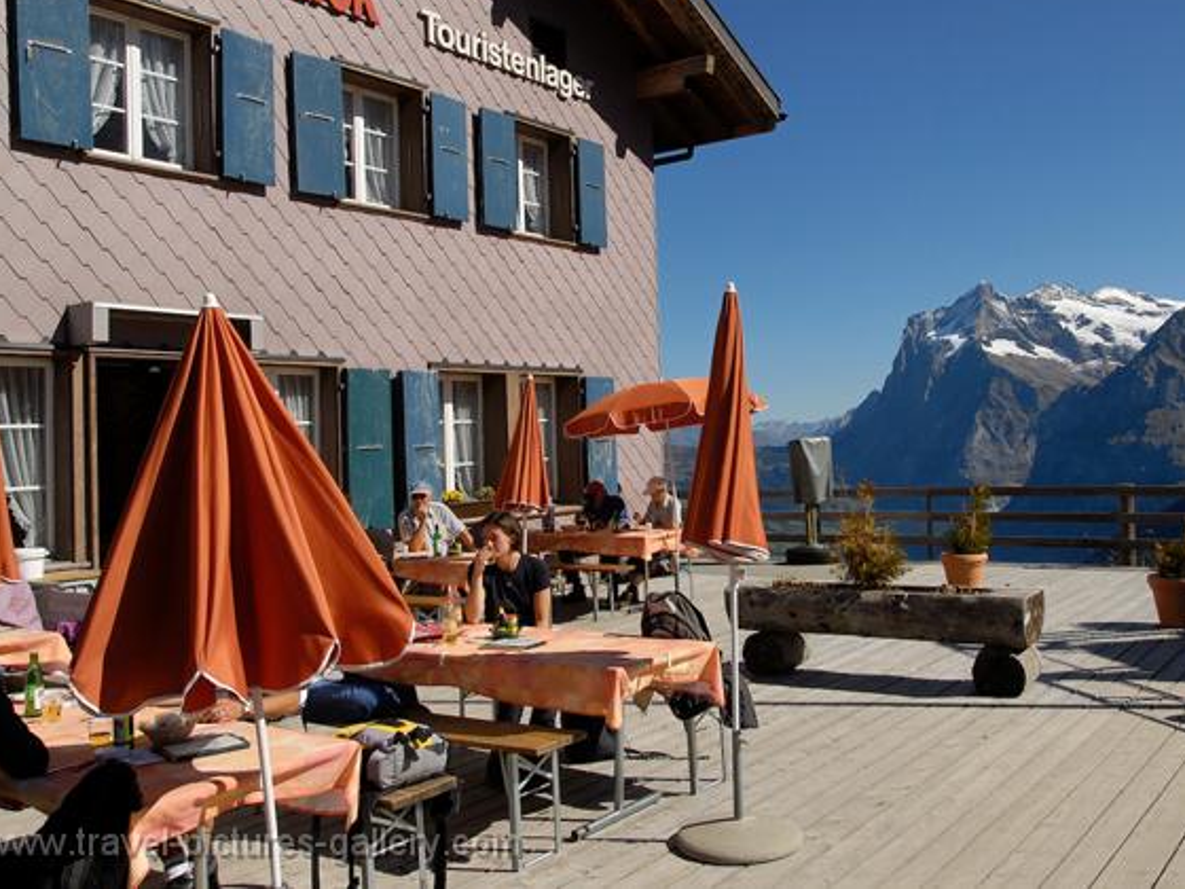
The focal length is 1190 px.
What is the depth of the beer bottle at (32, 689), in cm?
467.6
